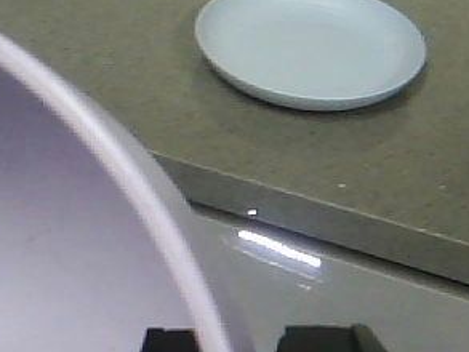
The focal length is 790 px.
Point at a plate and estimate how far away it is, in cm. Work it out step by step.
Pixel: (296, 44)
Endpoints: (199, 45), (424, 45)
Apparent span = 424 - 199 = 225 px
Physical span ~ 22.4 cm
Depth = focal length * physical span / apparent span = 790 * 22.4 / 225 = 78.6 cm
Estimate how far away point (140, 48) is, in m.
0.78
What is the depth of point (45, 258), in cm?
15.2
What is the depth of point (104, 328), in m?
0.15
